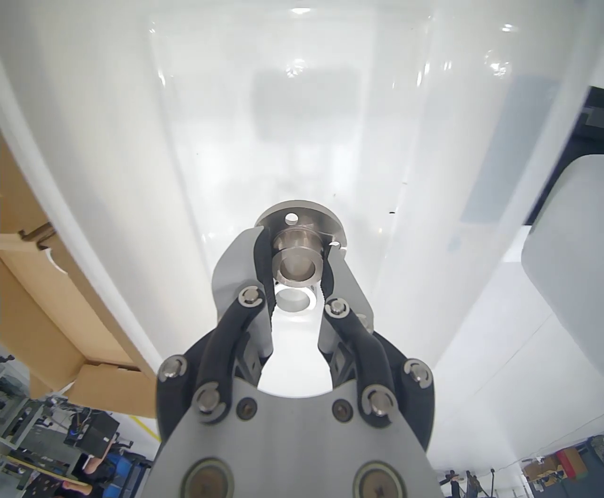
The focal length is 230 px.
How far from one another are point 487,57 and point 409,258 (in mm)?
151

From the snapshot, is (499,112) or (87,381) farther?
(87,381)

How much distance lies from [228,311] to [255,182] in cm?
12.3

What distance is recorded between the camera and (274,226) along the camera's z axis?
0.122 meters

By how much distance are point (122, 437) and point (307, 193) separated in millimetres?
4524

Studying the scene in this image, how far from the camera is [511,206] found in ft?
0.569

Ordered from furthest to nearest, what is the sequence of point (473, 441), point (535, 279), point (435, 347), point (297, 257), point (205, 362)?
point (473, 441), point (435, 347), point (535, 279), point (297, 257), point (205, 362)

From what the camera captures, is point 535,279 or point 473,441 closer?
point 535,279

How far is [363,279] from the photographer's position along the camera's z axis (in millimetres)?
227

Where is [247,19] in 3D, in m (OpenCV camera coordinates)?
(-0.027, -0.137, 0.124)

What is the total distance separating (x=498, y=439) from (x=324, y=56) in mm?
3714

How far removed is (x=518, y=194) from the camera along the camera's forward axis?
168mm

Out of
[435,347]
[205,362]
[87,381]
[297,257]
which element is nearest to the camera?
[205,362]

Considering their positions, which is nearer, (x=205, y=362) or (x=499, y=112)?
(x=205, y=362)

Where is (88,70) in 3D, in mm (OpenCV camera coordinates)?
(-143, -126, 141)

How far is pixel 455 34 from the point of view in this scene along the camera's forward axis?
0.393 feet

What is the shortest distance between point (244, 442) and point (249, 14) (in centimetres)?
19.8

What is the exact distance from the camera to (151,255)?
0.750 feet

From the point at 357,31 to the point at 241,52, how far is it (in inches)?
2.79

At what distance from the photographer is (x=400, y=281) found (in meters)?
0.224

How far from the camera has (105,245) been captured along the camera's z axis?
206mm

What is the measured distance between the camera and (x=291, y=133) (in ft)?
0.515

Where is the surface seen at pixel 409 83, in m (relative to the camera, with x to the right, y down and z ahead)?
(0.073, -0.107, 0.136)
